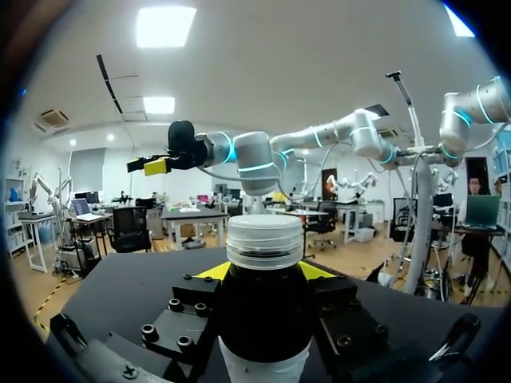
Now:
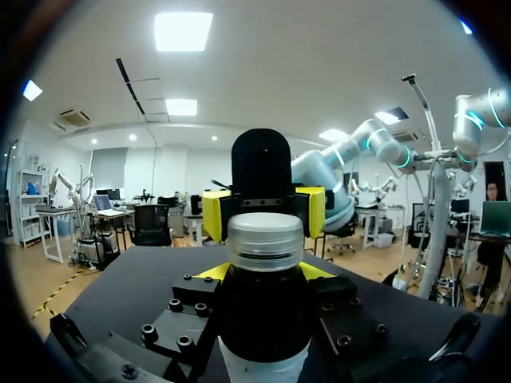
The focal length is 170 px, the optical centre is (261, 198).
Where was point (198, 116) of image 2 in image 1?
[175, 114]
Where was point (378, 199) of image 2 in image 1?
[357, 195]
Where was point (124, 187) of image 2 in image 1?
[102, 190]
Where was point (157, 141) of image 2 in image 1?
[134, 141]
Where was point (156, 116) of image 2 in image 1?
[134, 114]
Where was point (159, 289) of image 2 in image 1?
[139, 300]
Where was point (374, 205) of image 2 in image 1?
[353, 200]
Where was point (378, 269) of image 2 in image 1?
[361, 263]
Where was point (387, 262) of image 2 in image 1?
[369, 256]
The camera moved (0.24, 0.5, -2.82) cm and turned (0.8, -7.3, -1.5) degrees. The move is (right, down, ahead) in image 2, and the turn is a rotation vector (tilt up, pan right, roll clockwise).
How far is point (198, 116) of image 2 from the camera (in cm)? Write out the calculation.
In image 1: (175, 114)
Lens distortion: too large to triangulate
Depth by eye ≈ 254.6 cm
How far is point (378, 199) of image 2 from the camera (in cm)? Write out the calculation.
In image 1: (357, 195)
Lens distortion: too large to triangulate
Depth by eye ≈ 319.8 cm
